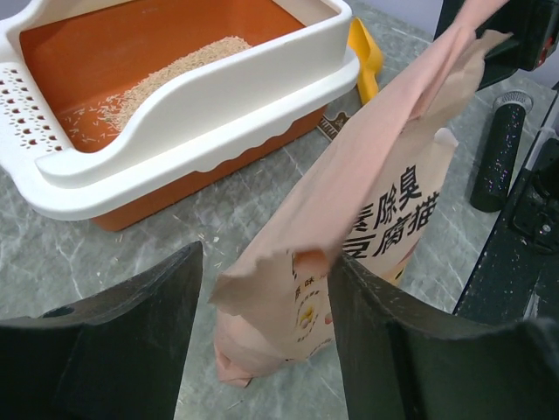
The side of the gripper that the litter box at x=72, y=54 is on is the left.
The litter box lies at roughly 16.8 inches from the camera.
